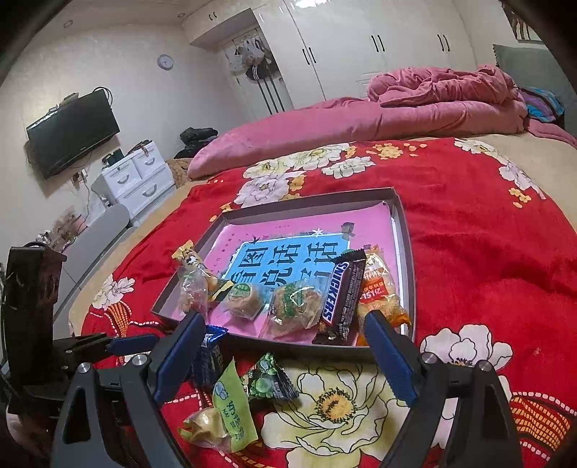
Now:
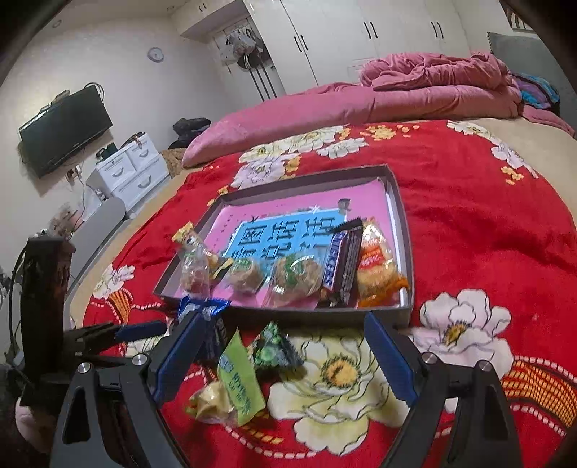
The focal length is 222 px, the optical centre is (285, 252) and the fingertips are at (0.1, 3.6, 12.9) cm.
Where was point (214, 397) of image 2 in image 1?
[208, 423]
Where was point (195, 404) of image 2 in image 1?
[189, 426]
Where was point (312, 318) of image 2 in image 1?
[310, 351]
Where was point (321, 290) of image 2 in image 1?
[320, 323]
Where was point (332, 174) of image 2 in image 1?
[337, 195]
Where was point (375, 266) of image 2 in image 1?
[376, 300]
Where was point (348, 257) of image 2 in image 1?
[349, 289]
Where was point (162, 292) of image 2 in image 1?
[160, 311]
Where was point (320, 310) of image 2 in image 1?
[318, 345]
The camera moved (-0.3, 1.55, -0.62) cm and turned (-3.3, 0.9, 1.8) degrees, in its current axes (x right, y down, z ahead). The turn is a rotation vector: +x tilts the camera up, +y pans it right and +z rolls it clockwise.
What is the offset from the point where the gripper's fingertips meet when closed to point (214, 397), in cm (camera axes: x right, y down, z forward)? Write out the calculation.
In image 1: (208, 423)
Lens distortion: too large to triangulate
Depth: about 14.3 cm
Right of the camera: about -5.7 cm
Down from the camera: about 11.7 cm
Offset = (right, down, depth) - fingertips = (-5.7, 11.7, 14.3) - (0.1, 3.6, 12.9) = (-5.8, 8.1, 1.4) cm
Between the fingers? no
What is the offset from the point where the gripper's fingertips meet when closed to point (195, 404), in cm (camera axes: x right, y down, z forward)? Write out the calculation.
In image 1: (189, 426)
Lens distortion: too large to triangulate
Depth: about 14.8 cm
Right of the camera: about -7.9 cm
Down from the camera: about 13.3 cm
Offset = (right, down, depth) - fingertips = (-7.9, 13.3, 14.8) - (0.1, 3.6, 12.9) = (-8.0, 9.7, 1.9) cm
Between the fingers? no
